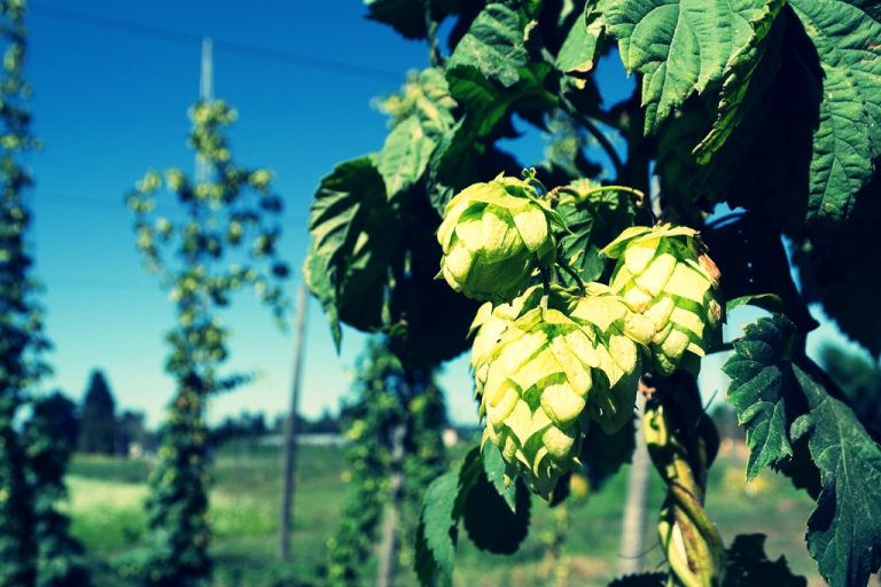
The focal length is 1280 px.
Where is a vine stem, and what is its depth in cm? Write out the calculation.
Location: (600, 190)
Endpoints: (552, 190), (645, 195)
Size in pixels = sqrt((645 - 552)^2 + (195 - 190)^2) = 93 px
Actual size ≈ 3.1 cm
Distance = focal length * actual size / size in pixels = 1280 * 3.1 / 93 = 42.7 cm
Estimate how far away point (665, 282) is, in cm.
37.1
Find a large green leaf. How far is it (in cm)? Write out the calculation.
Location: (351, 244)
Endpoints: (337, 345), (353, 159)
Size in pixels = sqrt((353 - 337)^2 + (345 - 159)^2) = 187 px
Actual size ≈ 7.4 cm
Distance = focal length * actual size / size in pixels = 1280 * 7.4 / 187 = 50.7 cm
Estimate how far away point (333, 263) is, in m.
0.513
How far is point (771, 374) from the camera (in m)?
0.398
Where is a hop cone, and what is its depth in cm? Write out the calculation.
Location: (552, 380)
Endpoints: (522, 478), (575, 297)
Size in pixels = sqrt((575 - 522)^2 + (478 - 297)^2) = 189 px
Actual size ≈ 5.1 cm
Distance = focal length * actual size / size in pixels = 1280 * 5.1 / 189 = 34.5 cm
